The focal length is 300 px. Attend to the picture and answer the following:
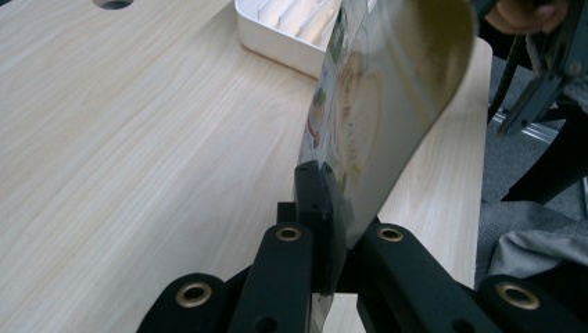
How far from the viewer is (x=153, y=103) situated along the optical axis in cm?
32.0

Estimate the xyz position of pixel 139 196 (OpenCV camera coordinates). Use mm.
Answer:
(-137, 26, 266)

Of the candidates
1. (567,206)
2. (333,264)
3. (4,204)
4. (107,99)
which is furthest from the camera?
(567,206)

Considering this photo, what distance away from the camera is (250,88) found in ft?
1.156

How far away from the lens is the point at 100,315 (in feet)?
0.712

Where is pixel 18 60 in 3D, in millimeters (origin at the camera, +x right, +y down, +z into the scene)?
(-295, -114, 321)

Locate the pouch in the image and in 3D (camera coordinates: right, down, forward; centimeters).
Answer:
[377,104], at (1.8, -1.3, 6.5)

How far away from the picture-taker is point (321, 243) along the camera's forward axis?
86 mm

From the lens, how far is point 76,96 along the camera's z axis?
0.309m

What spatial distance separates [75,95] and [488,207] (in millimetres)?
528

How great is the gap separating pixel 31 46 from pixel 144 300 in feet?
1.033

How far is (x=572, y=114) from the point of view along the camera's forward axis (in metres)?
0.409

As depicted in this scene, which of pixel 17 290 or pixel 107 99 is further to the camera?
pixel 107 99

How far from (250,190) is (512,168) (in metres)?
1.355

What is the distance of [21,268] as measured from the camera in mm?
224

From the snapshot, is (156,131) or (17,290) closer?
(17,290)

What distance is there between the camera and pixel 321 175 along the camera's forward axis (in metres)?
0.112

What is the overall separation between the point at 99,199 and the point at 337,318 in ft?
0.740
